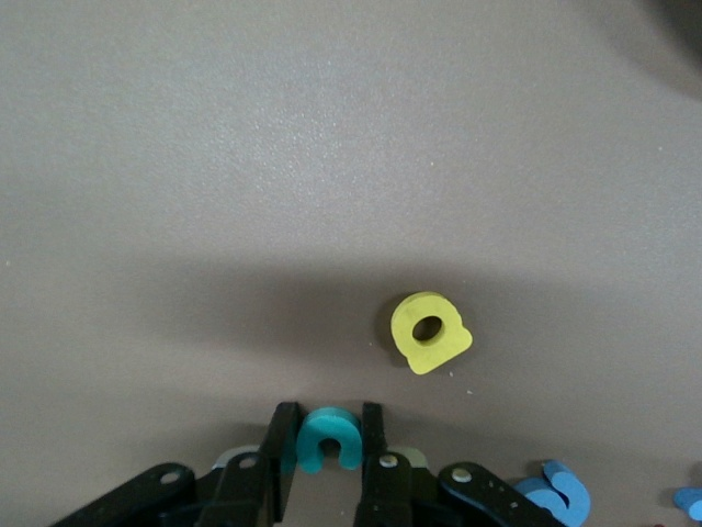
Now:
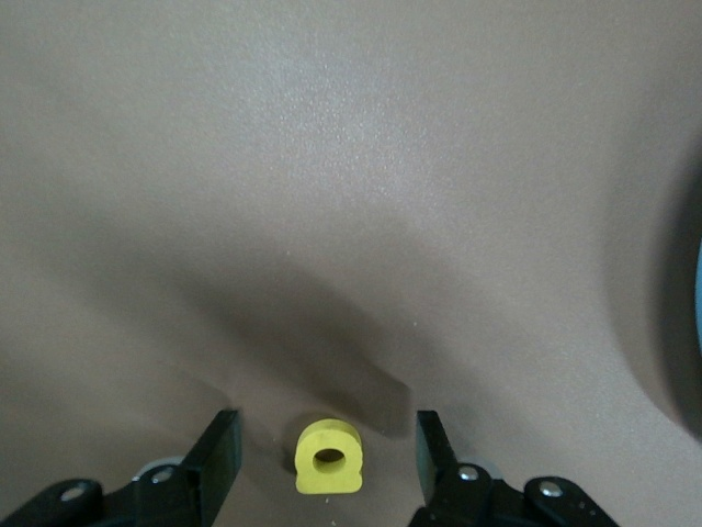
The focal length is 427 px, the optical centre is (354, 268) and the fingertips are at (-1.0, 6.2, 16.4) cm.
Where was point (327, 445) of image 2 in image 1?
[418, 317]
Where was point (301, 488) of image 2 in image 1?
[418, 369]
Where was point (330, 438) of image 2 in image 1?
[417, 309]
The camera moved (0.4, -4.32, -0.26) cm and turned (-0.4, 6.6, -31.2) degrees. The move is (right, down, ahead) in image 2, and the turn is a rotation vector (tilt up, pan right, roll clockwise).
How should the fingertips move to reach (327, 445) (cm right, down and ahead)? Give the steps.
In image 1: (418, 317)
Lens distortion: small
With the camera's turn undone = (418, 317) rotated by (0.4, -6.6, 31.2) degrees = (337, 327)
Disparity in y = 327 - 445 = -118 px
Pixels from centre = 327 - 268 = 59 px
Depth = (focal length × move down - pixels from centre × move ahead) / disparity = (427 × (-4.32) - 59 × (-0.26)) / (-118) = (-1844.64 - (-15.34)) / (-118) = -1829.3 / (-118) = 15.5 cm
Right of the camera = (x - centre x) × depth / focal length = (327 - 354) × 15.5 / 427 = -1.0 cm
Down from the camera = (y - centre y) × depth / focal length = (445 - 268) × 15.5 / 427 = 6.4 cm
Offset = (right, down, depth) - fingertips = (-1.0, 6.4, 15.5) - (-1.0, 6.2, 16.4) = (0.0, 0.2, -0.9) cm
Between the fingers? yes
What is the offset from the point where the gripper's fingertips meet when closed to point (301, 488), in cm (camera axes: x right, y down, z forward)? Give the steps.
In image 1: (418, 369)
Lens distortion: small
With the camera's turn undone = (418, 369) rotated by (0.4, -6.6, 31.2) degrees = (310, 371)
Disparity in y = 371 - 488 = -117 px
Pixels from centre = 371 - 268 = 103 px
Depth = (focal length × move down - pixels from centre × move ahead) / disparity = (427 × (-4.32) - 103 × (-0.26)) / (-117) = (-1844.64 - (-26.78)) / (-117) = -1817.86 / (-117) = 15.5 cm
Right of the camera = (x - centre x) × depth / focal length = (301 - 354) × 15.5 / 427 = -1.9 cm
Down from the camera = (y - centre y) × depth / focal length = (488 - 268) × 15.5 / 427 = 8.0 cm
Offset = (right, down, depth) - fingertips = (-1.9, 8.0, 15.5) - (-1.0, 6.2, 16.4) = (-0.9, 1.8, -0.9) cm
Between the fingers? maybe
